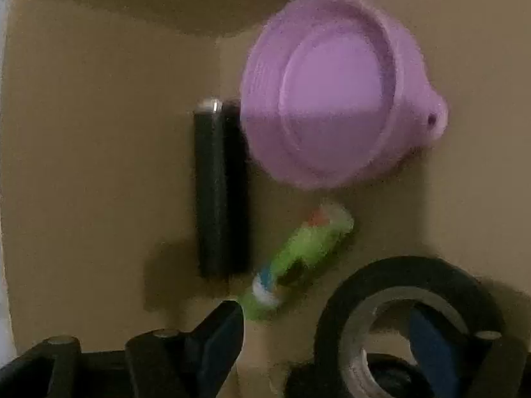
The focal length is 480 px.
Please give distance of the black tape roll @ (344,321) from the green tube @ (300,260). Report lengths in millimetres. ~34 mm
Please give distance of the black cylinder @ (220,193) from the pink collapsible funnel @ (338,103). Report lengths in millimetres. ~64 mm
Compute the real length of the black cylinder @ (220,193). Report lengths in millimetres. ~80 mm
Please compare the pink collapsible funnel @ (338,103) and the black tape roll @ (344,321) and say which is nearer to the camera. the black tape roll
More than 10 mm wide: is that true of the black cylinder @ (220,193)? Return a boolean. true
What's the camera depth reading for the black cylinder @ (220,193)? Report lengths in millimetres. ~206 mm
